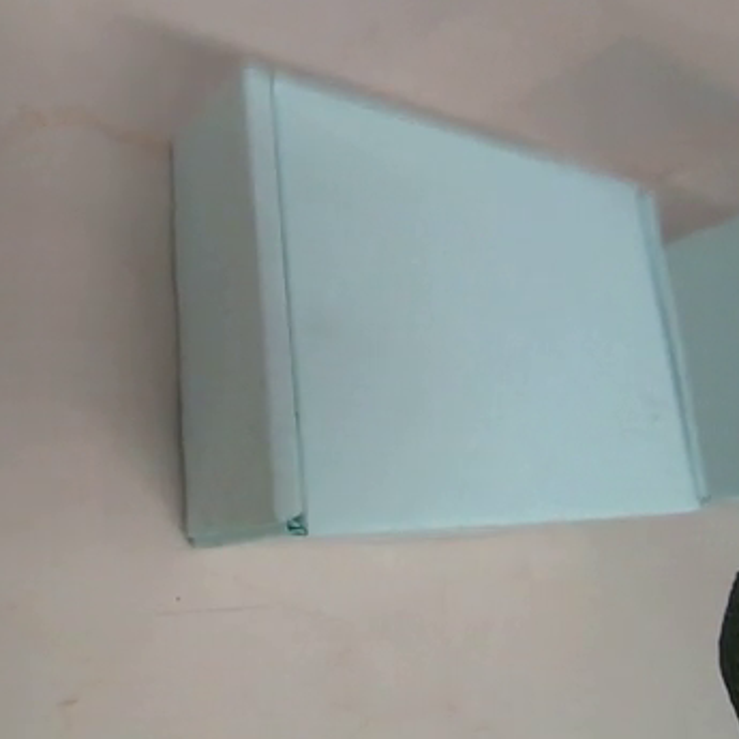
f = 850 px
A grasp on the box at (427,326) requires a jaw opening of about 0.10 m.
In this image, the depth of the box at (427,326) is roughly 0.19 m.
